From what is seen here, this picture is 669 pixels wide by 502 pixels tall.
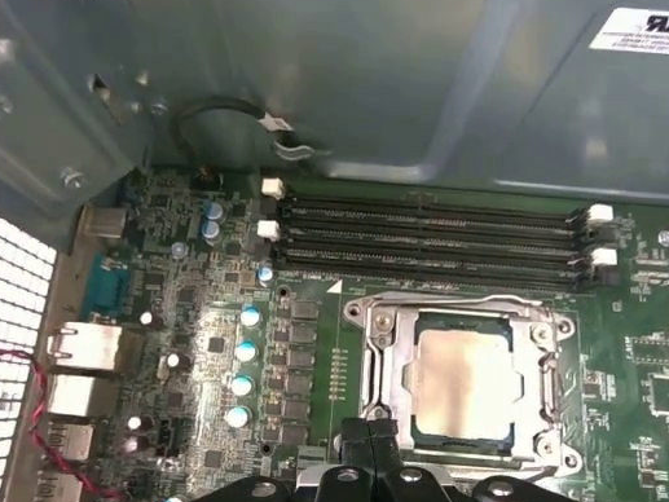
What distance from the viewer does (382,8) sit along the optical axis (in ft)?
0.482

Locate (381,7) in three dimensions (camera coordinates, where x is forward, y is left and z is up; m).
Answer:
(0.146, -0.013, 0.070)

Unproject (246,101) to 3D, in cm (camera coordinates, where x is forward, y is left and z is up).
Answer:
(19.6, 3.4, 5.7)

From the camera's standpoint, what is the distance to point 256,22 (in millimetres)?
156

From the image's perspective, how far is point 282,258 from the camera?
0.223 metres

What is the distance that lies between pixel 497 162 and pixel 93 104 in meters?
0.160

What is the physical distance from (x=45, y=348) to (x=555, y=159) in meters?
0.217

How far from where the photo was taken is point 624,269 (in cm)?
23.7

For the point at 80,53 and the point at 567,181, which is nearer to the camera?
the point at 80,53

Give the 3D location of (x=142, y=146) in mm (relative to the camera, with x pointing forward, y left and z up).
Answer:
(200, 75, 41)

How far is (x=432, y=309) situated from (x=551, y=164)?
0.081 meters

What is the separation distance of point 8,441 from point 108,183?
96mm

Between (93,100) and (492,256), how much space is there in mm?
173

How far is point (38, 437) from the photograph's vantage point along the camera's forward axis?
6.43 inches

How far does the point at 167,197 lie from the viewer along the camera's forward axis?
242 mm

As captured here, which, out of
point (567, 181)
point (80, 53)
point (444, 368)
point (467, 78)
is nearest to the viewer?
point (80, 53)

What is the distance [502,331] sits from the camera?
22.4 centimetres

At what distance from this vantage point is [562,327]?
0.757ft

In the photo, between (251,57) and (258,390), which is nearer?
(251,57)

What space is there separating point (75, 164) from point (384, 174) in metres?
0.133

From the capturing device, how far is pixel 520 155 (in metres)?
0.216

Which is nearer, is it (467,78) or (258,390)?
(467,78)

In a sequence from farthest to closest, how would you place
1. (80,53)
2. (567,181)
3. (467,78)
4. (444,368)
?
(567,181) > (444,368) > (467,78) > (80,53)
